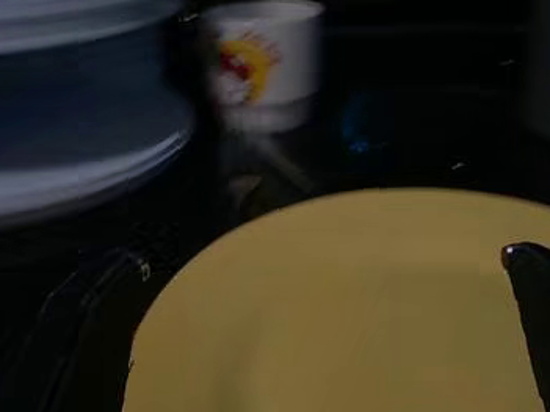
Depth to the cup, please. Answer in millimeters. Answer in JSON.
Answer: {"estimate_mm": 405}
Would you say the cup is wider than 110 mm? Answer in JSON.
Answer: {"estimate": false}
